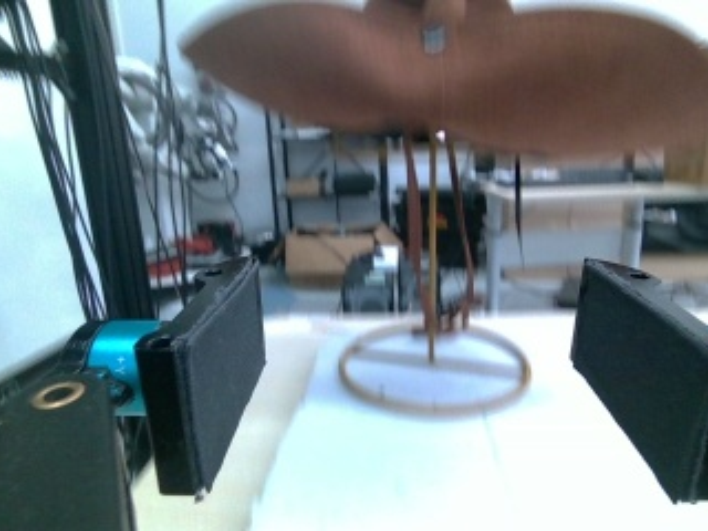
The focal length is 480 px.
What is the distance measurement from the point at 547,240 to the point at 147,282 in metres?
1.48

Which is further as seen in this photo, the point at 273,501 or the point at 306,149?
the point at 306,149

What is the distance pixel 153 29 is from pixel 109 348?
336.0 centimetres

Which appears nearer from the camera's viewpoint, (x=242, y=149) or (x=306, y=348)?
(x=306, y=348)

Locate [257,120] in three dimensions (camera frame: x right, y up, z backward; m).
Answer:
(-0.641, 0.970, -3.239)

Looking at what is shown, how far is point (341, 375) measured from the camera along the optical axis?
394mm

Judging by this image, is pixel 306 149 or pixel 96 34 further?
pixel 306 149

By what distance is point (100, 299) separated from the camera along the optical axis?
112.1 cm

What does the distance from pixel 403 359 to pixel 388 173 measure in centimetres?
280.0

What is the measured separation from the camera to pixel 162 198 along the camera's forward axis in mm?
2771

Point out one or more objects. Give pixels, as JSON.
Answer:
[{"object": "wire stand", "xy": [434, 368]}]

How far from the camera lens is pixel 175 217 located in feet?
9.35

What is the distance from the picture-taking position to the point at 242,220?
3367 millimetres

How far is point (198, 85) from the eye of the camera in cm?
318.5

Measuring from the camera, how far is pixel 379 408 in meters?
0.35

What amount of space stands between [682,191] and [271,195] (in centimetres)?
246.4

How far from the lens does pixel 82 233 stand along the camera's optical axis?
1030 millimetres

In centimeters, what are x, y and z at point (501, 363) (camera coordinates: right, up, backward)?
(12.4, -8.3, -39.9)
